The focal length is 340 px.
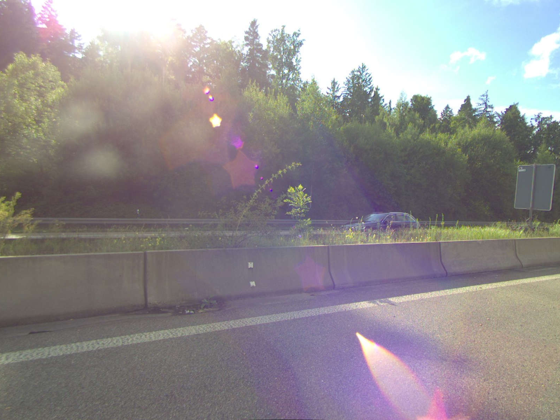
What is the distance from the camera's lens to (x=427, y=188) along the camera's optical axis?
132 feet

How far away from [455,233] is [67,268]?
9348mm

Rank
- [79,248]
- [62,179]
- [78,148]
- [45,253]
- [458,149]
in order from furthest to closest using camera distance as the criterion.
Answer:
[458,149] → [62,179] → [78,148] → [79,248] → [45,253]

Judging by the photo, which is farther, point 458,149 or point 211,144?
point 458,149

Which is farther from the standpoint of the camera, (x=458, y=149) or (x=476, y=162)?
(x=476, y=162)

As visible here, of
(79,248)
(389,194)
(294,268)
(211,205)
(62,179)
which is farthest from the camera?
(389,194)

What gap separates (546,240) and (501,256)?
297 cm

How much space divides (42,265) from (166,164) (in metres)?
22.3

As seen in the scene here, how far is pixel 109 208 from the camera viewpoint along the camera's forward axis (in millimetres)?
24742

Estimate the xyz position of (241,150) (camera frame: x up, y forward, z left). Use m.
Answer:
(5.35, 32.55, 3.63)

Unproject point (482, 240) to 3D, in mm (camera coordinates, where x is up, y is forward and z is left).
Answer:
(-832, 9652, -5734)

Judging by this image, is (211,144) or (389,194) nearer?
(211,144)

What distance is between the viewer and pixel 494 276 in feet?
26.5

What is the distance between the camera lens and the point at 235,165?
2832 centimetres

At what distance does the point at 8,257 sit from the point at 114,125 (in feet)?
67.6

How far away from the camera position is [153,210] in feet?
85.2

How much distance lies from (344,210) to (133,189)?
1956cm

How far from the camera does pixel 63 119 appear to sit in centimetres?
2209

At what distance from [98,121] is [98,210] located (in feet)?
19.3

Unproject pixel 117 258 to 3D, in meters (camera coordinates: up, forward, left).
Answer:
(-0.69, 5.20, 2.44)

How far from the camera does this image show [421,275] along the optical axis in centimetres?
806

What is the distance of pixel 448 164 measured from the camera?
4112cm

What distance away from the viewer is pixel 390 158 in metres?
37.3
